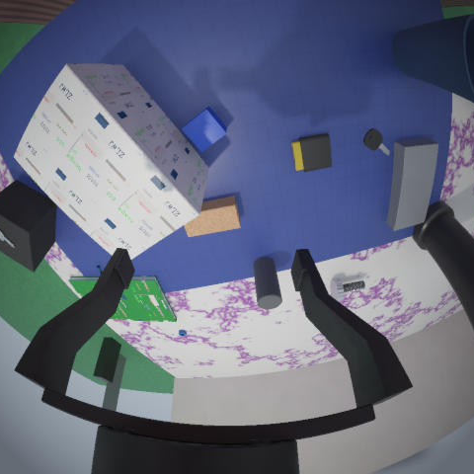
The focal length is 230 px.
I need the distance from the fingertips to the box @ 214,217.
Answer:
139mm
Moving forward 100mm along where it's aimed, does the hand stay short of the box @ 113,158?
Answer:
No
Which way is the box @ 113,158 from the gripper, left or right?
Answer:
Left
